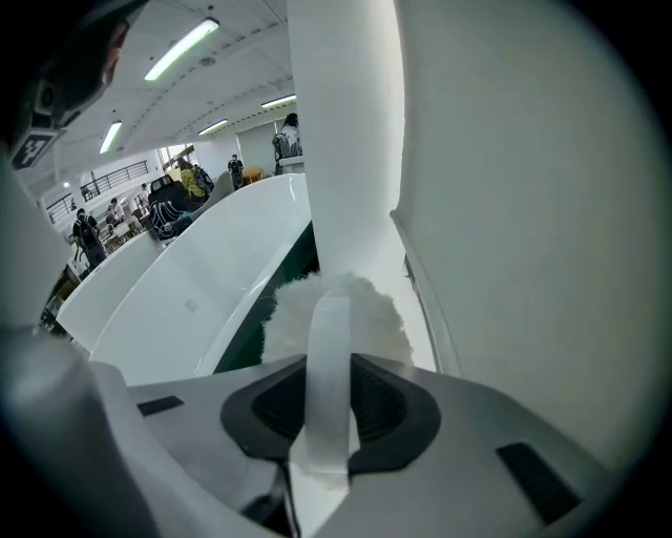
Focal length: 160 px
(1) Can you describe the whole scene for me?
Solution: A gripper is close to a white wall or pillar, with a fluffy white item at its fingers. Large, smooth white curved surfaces stand to the left. Behind them is a bright indoor space with several people and long ceiling lights.
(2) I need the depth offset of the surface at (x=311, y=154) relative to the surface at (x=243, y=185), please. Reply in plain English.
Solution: -4562 mm, approximately.
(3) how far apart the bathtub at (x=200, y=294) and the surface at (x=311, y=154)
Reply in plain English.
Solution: Somewhere around 741 mm.
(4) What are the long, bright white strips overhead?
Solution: They are ceiling lights.
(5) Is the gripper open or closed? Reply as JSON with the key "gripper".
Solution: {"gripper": "closed"}
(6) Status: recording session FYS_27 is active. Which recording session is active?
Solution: Session FYS_27
